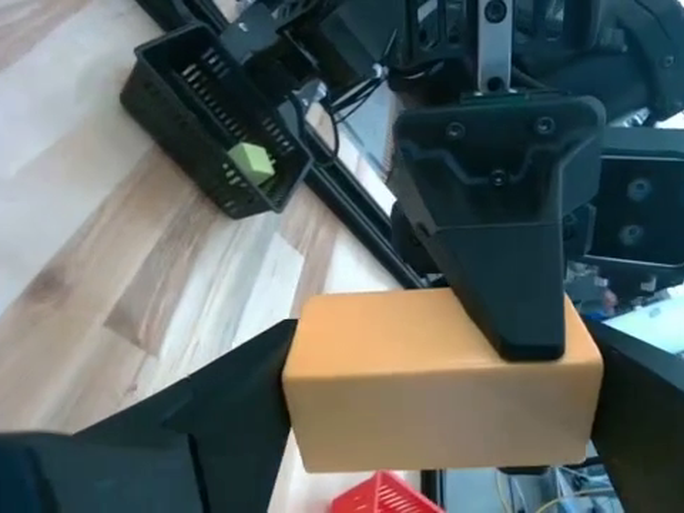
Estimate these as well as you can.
<question>How should I move — left/right, up/down — so the gripper aims at the yellow-green block at pixel column 252, row 151? Answer in mm. A rough figure will do.</question>
<answer>Centering the claw on the yellow-green block at pixel column 252, row 151 means moving it 134 mm to the left and 1 mm up.</answer>
<question>How far in front of the tool tip does the yellow-green block at pixel column 252, row 151 sit along the gripper's axis, ignoring sideways offset? Answer in mm. A rough figure will do.</question>
<answer>Along the tool axis, the yellow-green block at pixel column 252, row 151 sits beyond the tool tip by 330 mm.</answer>
<question>For alignment with the orange block at pixel column 411, row 401, how should the TCP move across and up or down in its own frame? Answer in mm. A rough figure will do.</question>
<answer>Pointing the fingers straight at the orange block at pixel column 411, row 401 calls for a shift of 6 mm to the left and 1 mm down.</answer>
